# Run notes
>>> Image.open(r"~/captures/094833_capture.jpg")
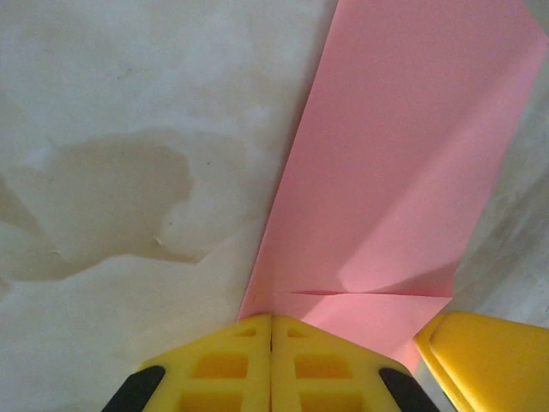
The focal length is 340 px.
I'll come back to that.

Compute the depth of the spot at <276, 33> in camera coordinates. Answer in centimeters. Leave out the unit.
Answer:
7.0
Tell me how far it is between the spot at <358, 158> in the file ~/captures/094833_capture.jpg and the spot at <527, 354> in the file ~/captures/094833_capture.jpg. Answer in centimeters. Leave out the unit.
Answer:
6.9
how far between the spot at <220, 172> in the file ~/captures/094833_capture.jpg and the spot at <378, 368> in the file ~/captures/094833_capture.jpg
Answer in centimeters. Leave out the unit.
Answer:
5.0
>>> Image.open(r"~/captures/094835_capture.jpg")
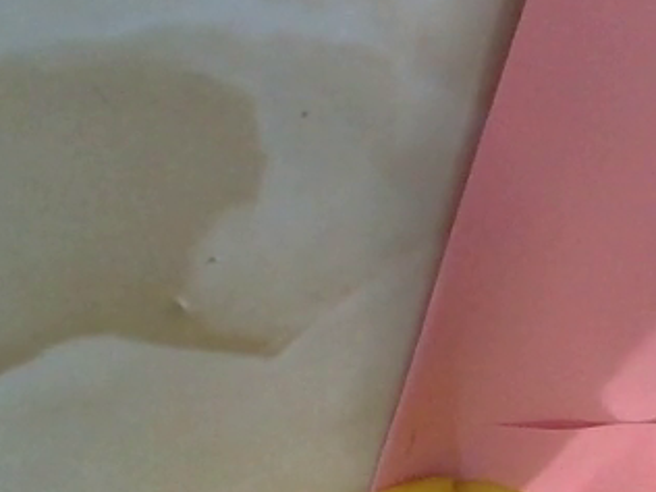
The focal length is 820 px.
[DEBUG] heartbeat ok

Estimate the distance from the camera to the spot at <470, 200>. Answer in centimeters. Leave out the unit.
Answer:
8.1
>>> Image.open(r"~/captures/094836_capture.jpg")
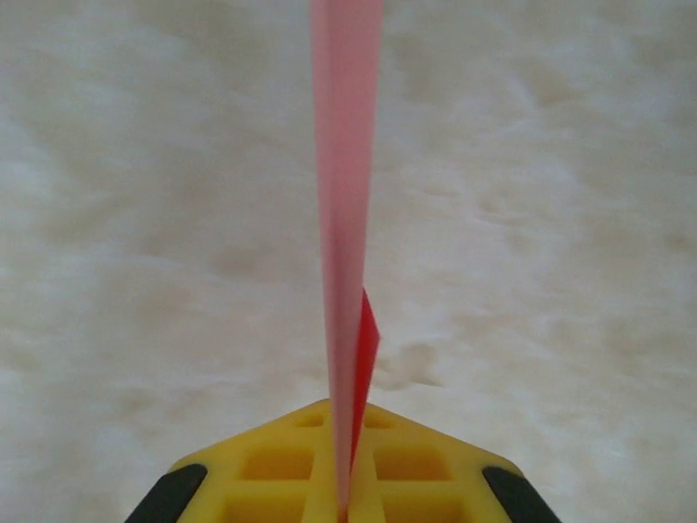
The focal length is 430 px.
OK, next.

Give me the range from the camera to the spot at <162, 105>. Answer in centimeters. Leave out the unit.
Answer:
22.2
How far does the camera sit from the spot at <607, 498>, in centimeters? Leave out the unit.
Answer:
28.1
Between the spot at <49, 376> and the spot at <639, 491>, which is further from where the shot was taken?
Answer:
spot at <639, 491>
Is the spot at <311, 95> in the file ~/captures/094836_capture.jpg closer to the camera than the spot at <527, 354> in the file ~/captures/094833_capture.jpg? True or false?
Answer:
false
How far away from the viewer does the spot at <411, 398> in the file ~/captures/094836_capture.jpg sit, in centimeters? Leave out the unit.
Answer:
25.1
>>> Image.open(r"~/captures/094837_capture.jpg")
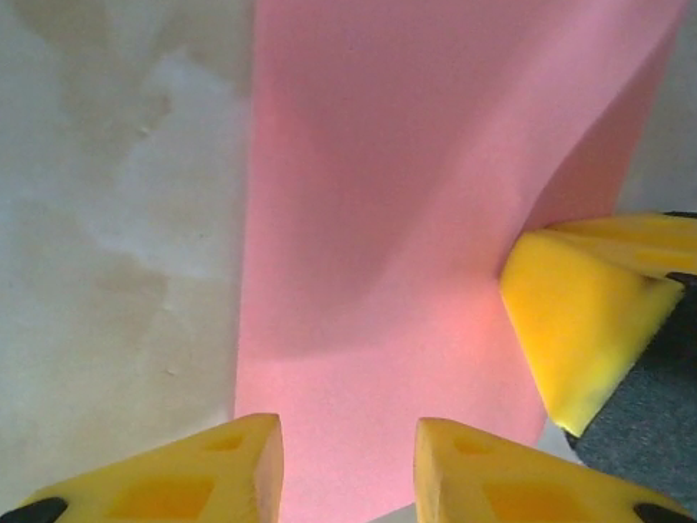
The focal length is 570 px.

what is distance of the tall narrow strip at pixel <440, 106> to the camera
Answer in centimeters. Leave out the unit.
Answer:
9.8
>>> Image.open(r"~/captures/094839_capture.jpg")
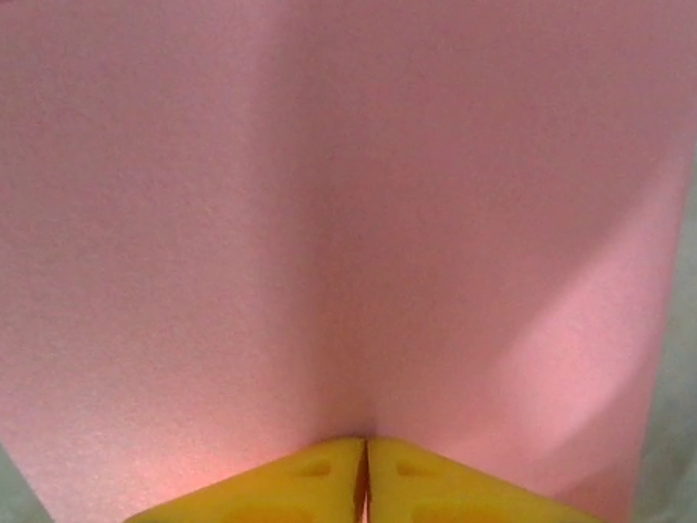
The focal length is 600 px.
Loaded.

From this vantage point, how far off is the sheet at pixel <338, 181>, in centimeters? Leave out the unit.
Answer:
7.0
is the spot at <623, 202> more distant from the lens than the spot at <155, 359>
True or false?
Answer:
true
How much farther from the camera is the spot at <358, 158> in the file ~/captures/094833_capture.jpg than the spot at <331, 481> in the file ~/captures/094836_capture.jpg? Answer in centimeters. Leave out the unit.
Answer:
2.9
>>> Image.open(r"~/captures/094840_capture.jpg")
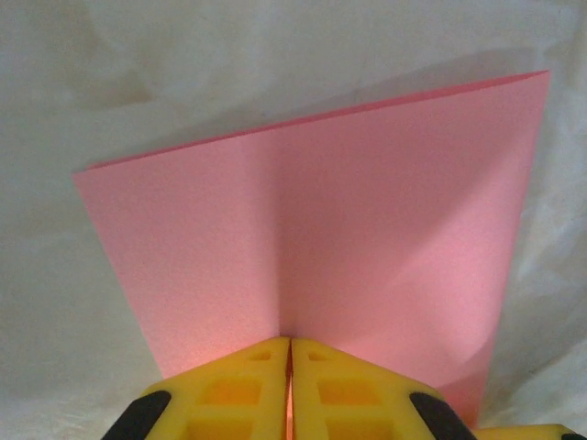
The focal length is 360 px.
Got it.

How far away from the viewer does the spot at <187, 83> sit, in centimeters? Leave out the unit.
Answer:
6.1
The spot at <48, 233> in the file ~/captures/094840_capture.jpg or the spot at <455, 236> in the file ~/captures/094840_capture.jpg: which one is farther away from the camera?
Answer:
spot at <455, 236> in the file ~/captures/094840_capture.jpg
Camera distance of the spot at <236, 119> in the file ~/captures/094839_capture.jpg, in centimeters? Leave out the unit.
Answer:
6.2
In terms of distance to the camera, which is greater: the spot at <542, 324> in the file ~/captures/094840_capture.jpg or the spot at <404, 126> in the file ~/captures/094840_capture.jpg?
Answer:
spot at <542, 324> in the file ~/captures/094840_capture.jpg
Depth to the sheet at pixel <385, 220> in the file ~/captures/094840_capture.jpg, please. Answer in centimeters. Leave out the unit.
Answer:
8.3
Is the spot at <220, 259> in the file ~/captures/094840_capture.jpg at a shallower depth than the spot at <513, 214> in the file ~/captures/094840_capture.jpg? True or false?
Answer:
true
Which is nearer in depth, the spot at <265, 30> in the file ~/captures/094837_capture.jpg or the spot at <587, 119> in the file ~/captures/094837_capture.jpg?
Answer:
spot at <265, 30> in the file ~/captures/094837_capture.jpg
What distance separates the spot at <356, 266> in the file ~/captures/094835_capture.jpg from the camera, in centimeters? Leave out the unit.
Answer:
7.8
